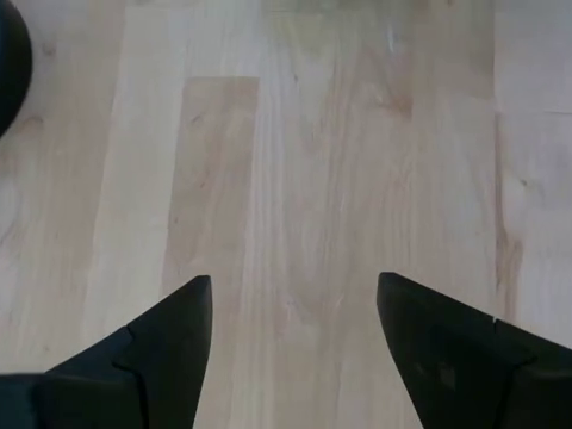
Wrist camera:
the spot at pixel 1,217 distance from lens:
23.3 centimetres.
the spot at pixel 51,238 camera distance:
22.9 centimetres.
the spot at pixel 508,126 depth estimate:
23.1 centimetres.
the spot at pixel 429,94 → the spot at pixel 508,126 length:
4.8 centimetres.
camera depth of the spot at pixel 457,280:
21.7 centimetres.
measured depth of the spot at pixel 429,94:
23.6 centimetres.
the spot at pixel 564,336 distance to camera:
21.0 centimetres.
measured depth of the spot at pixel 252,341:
21.5 centimetres.
